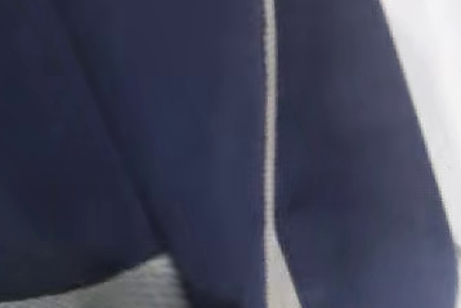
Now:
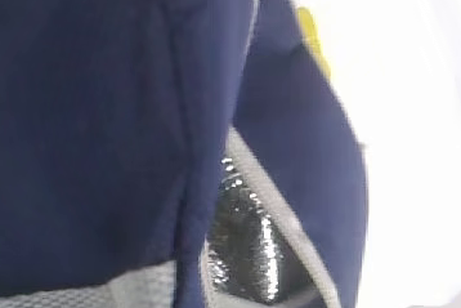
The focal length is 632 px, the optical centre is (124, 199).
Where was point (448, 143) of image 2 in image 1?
out of view
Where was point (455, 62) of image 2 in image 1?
out of view
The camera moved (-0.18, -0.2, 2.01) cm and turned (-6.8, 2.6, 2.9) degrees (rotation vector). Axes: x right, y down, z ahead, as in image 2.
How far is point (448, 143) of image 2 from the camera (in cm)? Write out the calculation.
Match in image 1: out of view, so can't triangulate
Estimated depth ≈ 55.1 cm
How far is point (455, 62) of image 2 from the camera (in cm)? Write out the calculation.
Match in image 1: out of view, so can't triangulate
Estimated depth ≈ 56.0 cm
